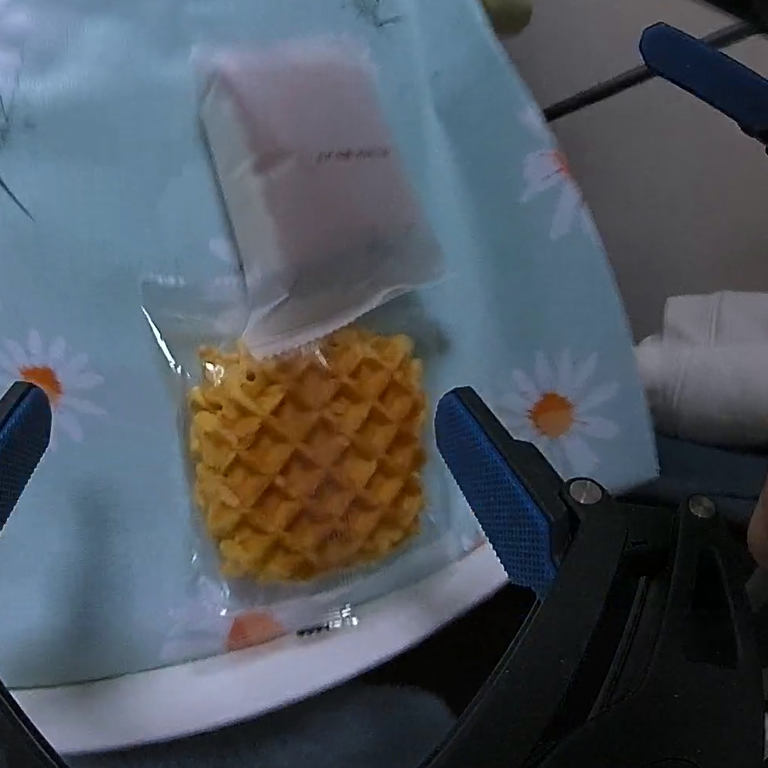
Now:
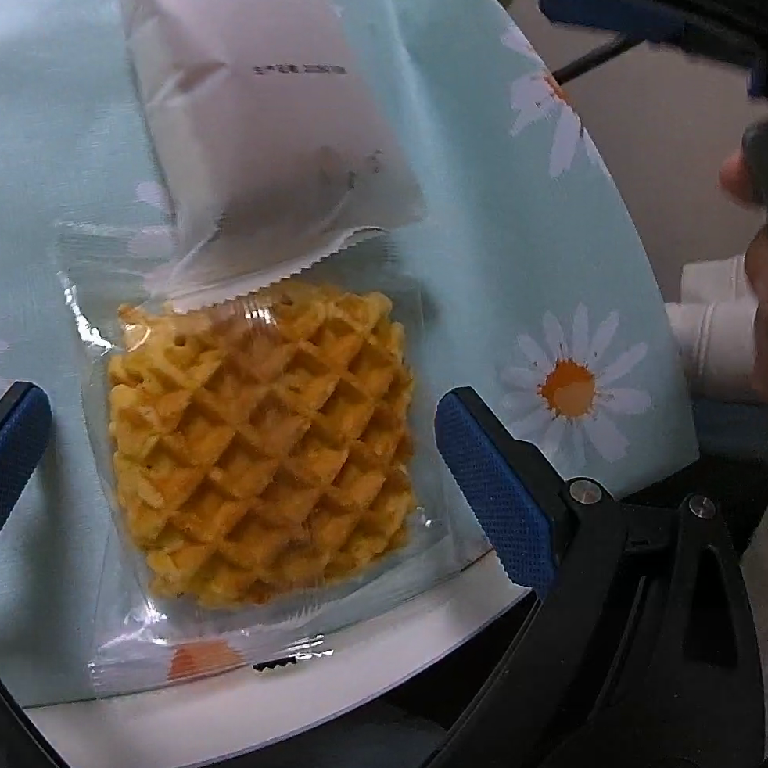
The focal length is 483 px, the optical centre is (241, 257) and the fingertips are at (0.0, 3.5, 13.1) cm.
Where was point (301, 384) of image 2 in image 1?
[343, 410]
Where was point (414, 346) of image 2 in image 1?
[429, 377]
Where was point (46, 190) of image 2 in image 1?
[129, 243]
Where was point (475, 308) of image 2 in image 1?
[480, 340]
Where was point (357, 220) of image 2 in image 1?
[392, 280]
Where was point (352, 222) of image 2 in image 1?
[387, 282]
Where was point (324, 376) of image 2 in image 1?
[360, 404]
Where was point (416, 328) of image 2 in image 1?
[431, 361]
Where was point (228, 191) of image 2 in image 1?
[295, 261]
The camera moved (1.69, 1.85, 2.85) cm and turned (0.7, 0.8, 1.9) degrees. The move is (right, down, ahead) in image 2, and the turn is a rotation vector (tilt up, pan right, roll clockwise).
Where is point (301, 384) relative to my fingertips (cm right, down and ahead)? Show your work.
In image 1: (343, 410)
Lens distortion: too large to triangulate
Estimated depth ≈ 11.1 cm
Right of the camera = (x - centre x) * depth / focal length = (301 - 241) * 11.1 / 483 = 1.4 cm
Down from the camera = (y - centre y) * depth / focal length = (384 - 257) * 11.1 / 483 = 2.9 cm
Offset = (right, down, depth) - fingertips = (1.4, 2.9, 11.1) - (0.0, 3.5, 13.1) = (1.4, -0.6, -2.0) cm
Between the fingers? yes
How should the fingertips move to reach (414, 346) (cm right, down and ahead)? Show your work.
In image 1: (429, 377)
Lens distortion: too large to triangulate
Estimated depth ≈ 14.4 cm
Right of the camera ≈ 5.5 cm
Down from the camera ≈ 2.8 cm
Offset = (right, down, depth) - fingertips = (5.5, 2.8, 14.4) - (0.0, 3.5, 13.1) = (5.5, -0.7, 1.3) cm
Between the fingers? no
